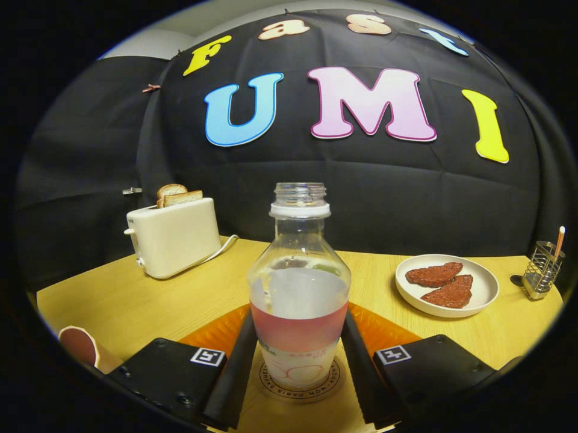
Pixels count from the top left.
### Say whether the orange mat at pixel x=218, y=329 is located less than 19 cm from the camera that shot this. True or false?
True.

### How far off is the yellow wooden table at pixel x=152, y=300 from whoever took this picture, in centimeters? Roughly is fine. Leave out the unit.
26

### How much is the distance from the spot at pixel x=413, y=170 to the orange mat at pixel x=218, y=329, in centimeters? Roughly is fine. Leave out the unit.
53

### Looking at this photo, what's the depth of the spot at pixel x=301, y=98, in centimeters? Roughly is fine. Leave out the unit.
48

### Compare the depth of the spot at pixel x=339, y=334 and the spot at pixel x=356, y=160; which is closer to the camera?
spot at pixel x=339, y=334

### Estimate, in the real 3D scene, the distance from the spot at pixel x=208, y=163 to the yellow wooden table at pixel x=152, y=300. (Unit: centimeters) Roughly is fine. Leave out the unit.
55

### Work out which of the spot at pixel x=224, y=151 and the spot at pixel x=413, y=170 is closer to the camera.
spot at pixel x=413, y=170

